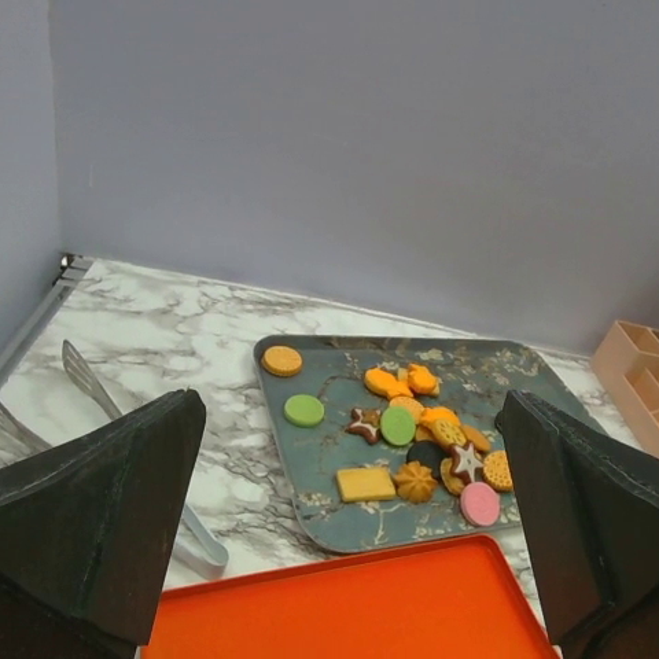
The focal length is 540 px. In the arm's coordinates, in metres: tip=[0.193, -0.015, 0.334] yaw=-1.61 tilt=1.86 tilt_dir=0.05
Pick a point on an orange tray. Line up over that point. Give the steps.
Orange tray: pixel (445, 597)
Where the gripper would land: below the picture
Gap right in the picture: about 0.167 m
Gap up in the picture: about 0.157 m
Picture right, in the arm's axes = (cos(yaw), sin(yaw)) = (cos(-1.61), sin(-1.61)) = (-0.039, -0.999)
Picture up, in the arm's axes = (-sin(yaw), cos(yaw)) = (0.999, -0.039)
Move = gap right * picture right + gap up * picture up = 0.167 * (-0.039, -0.999) + 0.157 * (0.999, -0.039) = (0.150, -0.173) m
Target = tip + move = (0.193, -0.015) + (0.150, -0.173) = (0.343, -0.188) m
Length of the move = sqrt(0.150^2 + (-0.173)^2) = 0.229 m
Already lined up (within 0.02 m)? 0.229 >= 0.02, so no
